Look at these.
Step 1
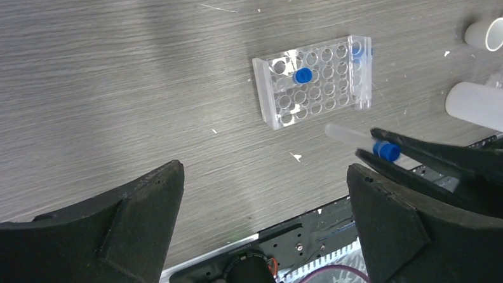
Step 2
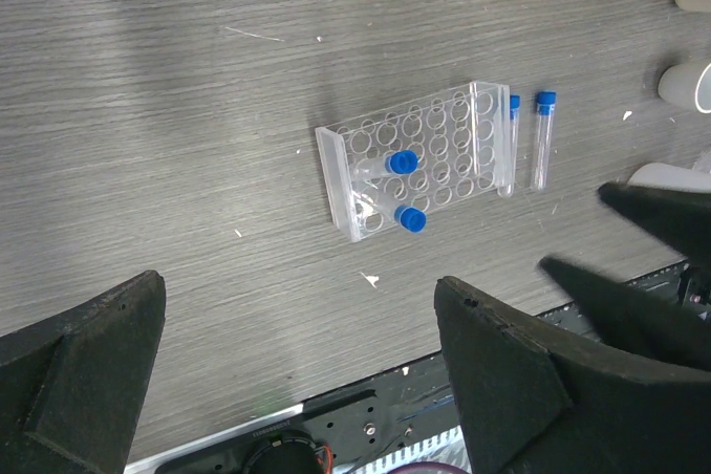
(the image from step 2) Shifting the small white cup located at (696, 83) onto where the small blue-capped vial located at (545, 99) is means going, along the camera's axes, 134 millimetres left, 18 millimetres down and 15 millimetres back.
